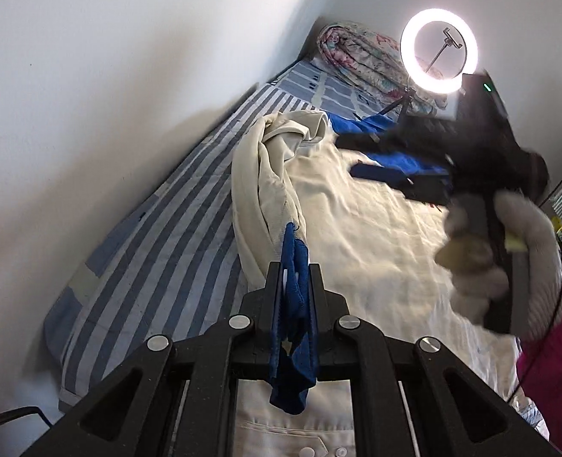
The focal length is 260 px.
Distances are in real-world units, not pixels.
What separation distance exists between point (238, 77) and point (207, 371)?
1.705 feet

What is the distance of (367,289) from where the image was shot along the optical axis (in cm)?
32.9

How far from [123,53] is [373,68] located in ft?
4.375

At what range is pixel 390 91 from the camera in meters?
1.161

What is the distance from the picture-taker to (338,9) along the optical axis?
3.903ft

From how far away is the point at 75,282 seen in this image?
7.56 inches

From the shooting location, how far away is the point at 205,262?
273 millimetres

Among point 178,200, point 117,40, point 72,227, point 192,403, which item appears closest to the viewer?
point 192,403

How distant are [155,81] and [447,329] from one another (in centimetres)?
49.7

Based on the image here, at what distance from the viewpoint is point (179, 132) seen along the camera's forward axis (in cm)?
33.1

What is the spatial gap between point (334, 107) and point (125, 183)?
751mm

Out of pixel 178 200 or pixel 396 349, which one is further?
pixel 178 200

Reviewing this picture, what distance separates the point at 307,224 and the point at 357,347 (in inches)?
11.56

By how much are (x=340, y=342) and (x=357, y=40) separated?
1368mm

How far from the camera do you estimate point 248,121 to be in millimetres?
478

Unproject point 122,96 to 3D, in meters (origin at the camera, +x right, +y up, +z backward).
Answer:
(-0.135, 0.106, -0.170)

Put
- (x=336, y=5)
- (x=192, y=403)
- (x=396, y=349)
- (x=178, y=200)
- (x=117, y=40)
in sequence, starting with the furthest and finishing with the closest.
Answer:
(x=336, y=5) > (x=178, y=200) > (x=117, y=40) > (x=396, y=349) > (x=192, y=403)

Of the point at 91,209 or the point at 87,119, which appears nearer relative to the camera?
the point at 87,119

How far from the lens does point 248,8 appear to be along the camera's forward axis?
283 millimetres

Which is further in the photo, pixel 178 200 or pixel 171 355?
pixel 178 200

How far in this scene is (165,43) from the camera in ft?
0.582

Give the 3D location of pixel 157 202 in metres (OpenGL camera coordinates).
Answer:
(-0.148, 0.029, -0.287)

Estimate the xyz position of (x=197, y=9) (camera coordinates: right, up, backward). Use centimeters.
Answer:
(-8.7, 21.3, -18.3)
